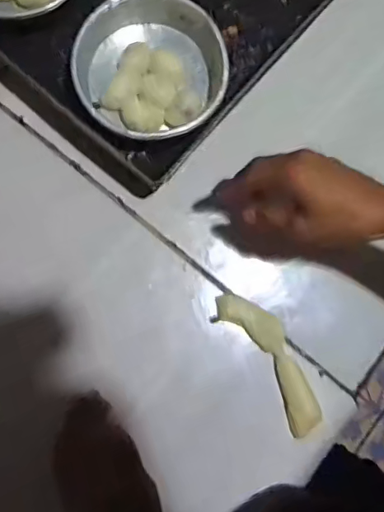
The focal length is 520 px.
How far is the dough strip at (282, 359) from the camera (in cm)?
50.8
